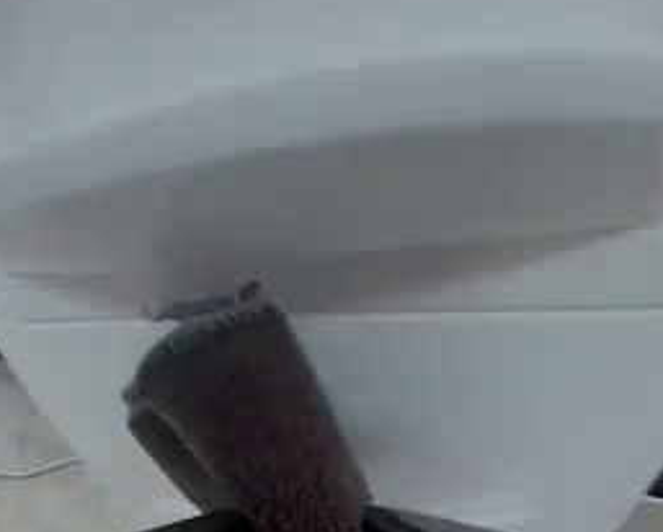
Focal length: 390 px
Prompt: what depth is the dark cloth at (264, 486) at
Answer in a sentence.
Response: I'd say 8.1 cm.

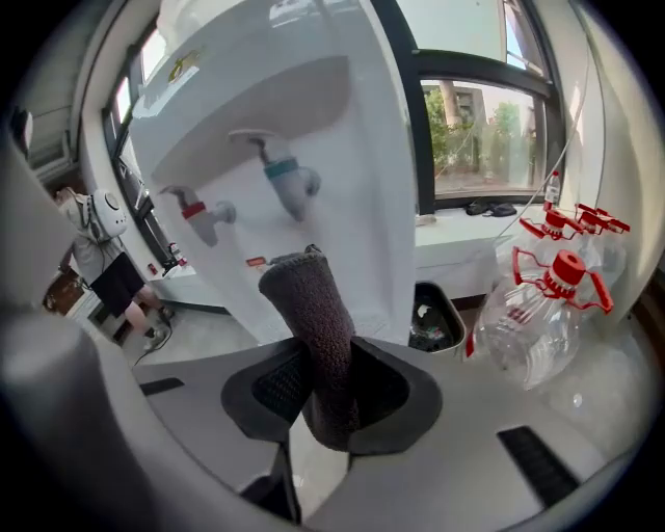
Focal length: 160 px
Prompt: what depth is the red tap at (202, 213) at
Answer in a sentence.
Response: I'd say 12.9 cm.

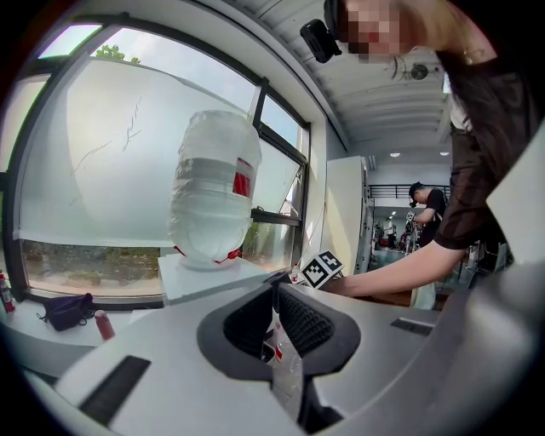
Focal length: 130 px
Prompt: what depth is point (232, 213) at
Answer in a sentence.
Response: I'd say 33.1 cm.

